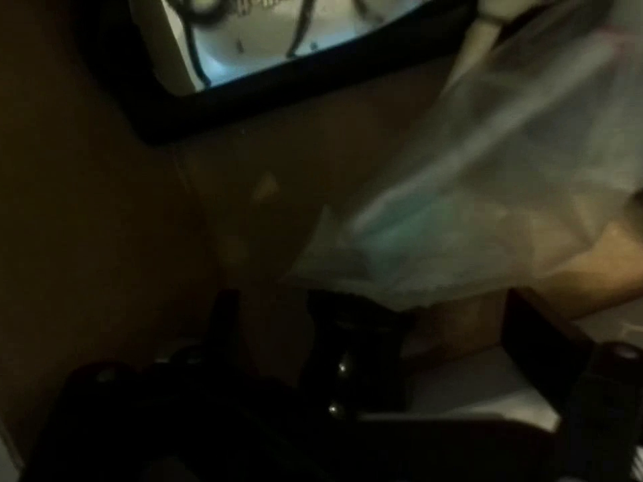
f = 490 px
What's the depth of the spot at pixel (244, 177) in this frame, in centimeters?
16.7 cm.

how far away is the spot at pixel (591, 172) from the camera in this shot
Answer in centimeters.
11.1 cm or so.

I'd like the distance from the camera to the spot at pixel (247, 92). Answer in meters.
0.144 m, roughly.

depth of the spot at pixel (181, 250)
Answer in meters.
Somewhere near 0.161 m.

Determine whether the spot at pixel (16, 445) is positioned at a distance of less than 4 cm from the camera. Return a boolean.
False

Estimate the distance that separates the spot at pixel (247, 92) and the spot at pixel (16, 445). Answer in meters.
The distance is about 0.106 m.

